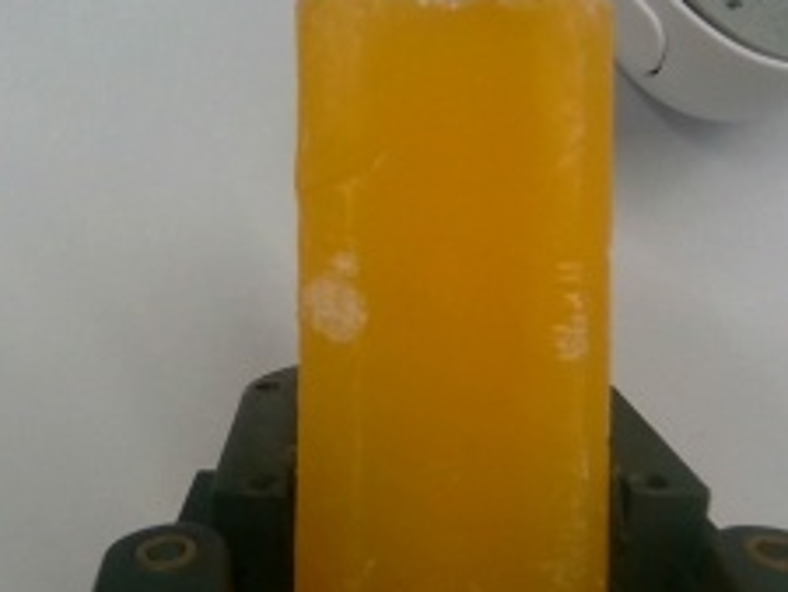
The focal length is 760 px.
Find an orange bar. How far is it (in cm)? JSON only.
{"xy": [457, 89], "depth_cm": 7.3}
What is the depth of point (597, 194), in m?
0.074
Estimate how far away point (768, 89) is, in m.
0.180
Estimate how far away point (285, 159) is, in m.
0.218
